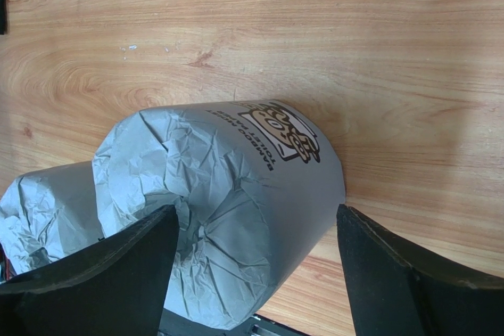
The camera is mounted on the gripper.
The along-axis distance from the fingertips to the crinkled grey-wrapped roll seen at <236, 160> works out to 0.009 m.
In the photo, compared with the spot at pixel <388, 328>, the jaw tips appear higher.
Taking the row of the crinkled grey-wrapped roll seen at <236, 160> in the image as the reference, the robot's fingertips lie below it.
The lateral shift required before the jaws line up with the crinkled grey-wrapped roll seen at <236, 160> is 0.008 m left.
